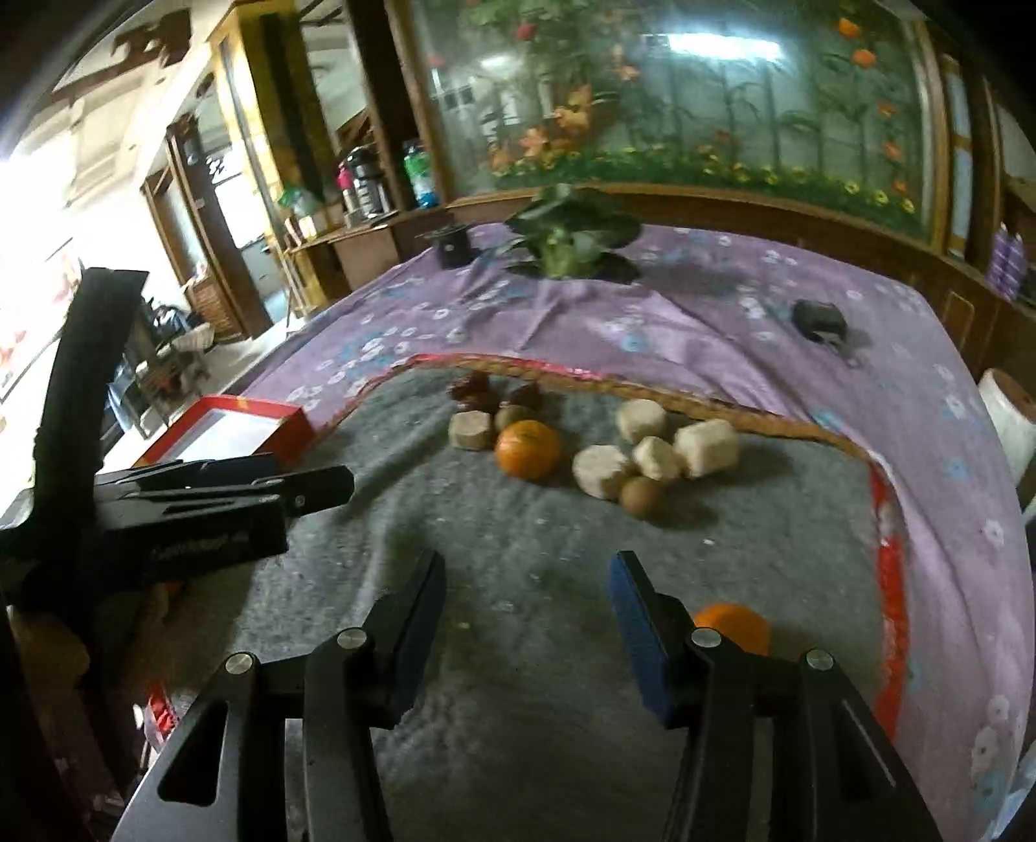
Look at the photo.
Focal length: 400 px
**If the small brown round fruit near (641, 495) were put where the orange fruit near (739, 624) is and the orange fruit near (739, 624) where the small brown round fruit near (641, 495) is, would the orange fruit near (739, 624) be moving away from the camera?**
yes

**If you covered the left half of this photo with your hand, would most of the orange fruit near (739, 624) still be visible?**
yes

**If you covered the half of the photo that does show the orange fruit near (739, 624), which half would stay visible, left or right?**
left

